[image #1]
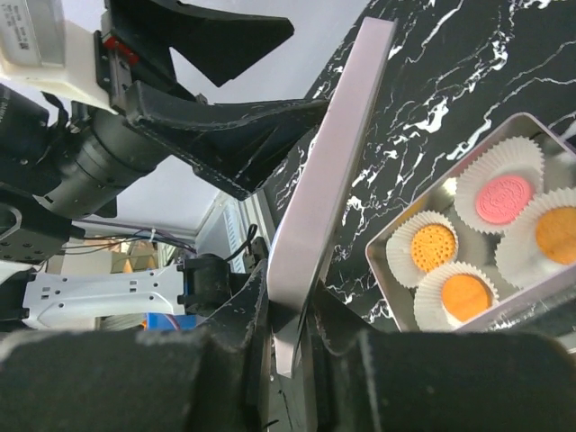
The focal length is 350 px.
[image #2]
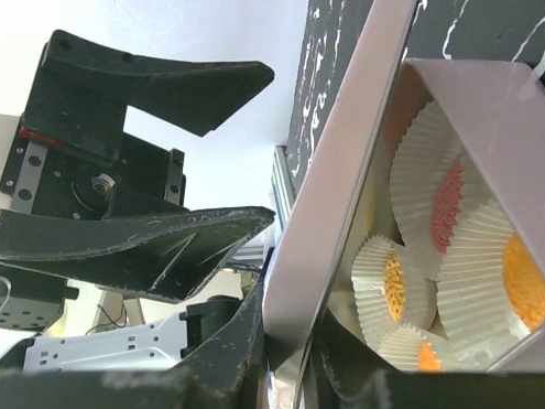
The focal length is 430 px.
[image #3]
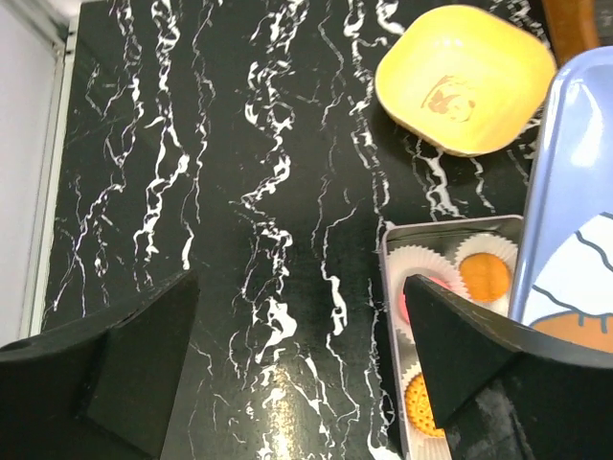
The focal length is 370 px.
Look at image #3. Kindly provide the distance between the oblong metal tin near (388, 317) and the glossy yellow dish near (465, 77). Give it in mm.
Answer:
roughly 258 mm
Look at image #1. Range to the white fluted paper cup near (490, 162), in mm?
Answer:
The white fluted paper cup near (490, 162) sits about 301 mm away.
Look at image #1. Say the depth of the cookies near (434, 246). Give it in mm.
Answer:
I'd estimate 345 mm.
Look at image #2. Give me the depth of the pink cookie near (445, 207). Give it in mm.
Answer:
Around 203 mm.
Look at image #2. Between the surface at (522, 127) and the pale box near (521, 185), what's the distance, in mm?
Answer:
Approximately 29 mm.
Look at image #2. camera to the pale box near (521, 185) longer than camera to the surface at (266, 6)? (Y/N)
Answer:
N
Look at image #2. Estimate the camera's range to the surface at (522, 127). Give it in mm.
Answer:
136 mm, roughly.
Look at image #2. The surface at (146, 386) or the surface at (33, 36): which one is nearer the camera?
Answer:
Looks like the surface at (146, 386).
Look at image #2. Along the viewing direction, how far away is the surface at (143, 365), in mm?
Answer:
490 mm or so.
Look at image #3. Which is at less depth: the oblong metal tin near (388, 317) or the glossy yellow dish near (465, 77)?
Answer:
It looks like the oblong metal tin is nearer.
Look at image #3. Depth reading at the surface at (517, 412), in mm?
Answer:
It's 61 mm away.
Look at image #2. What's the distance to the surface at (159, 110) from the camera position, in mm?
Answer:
It's about 276 mm away.
